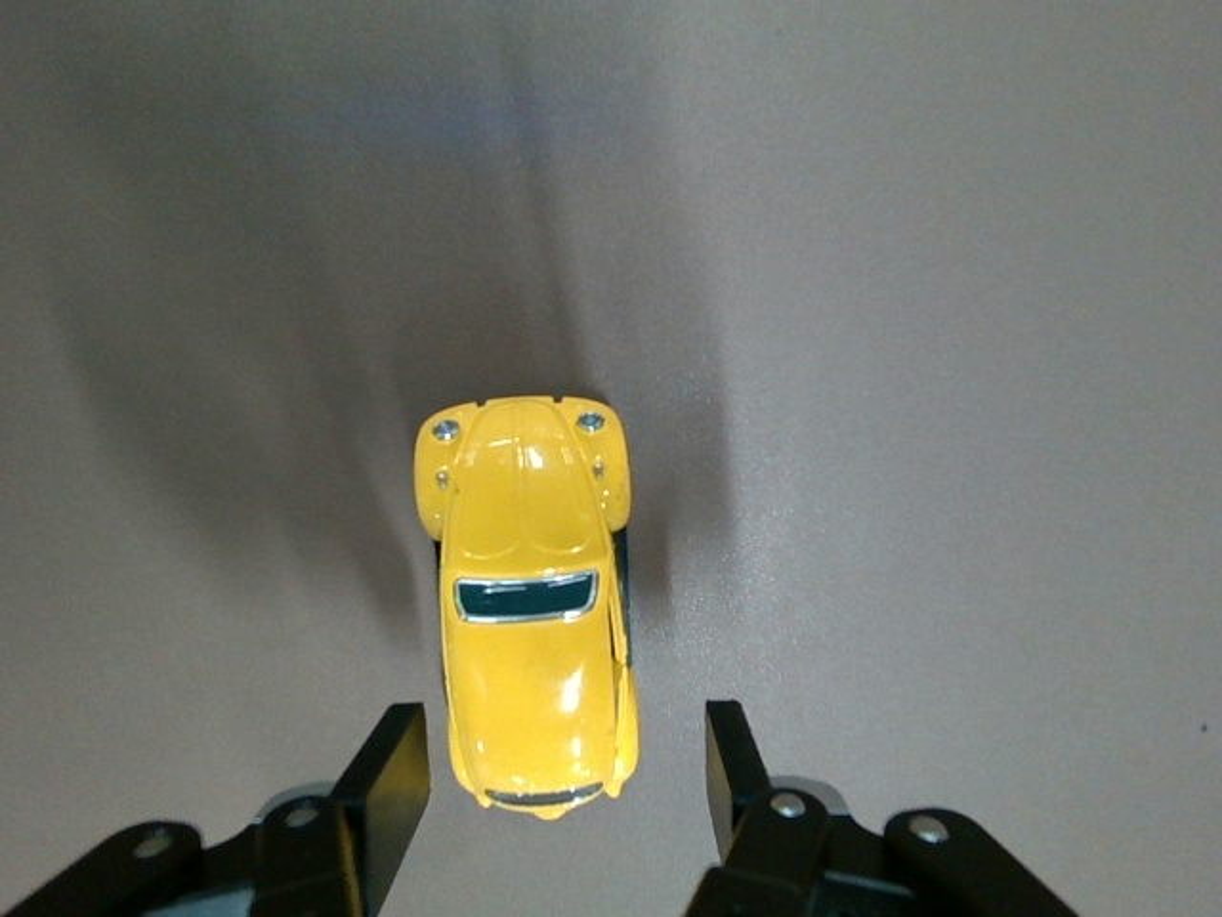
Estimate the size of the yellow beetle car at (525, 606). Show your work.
True size: about 8.6 cm
Edge pixels: (519, 398), (532, 813)
Apparent size = sqrt((532 - 519)^2 + (813 - 398)^2) = 415 px
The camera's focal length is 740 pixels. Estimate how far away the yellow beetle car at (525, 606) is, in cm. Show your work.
Depth = focal length * true size / apparent size = 740 * 8.6 / 415 = 15.3 cm
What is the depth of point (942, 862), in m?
0.097
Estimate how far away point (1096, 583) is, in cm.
18.7
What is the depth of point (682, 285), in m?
0.162
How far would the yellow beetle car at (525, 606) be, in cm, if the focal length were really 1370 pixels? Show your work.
Depth = focal length * true size / apparent size = 1370 * 8.6 / 415 = 28.4 cm
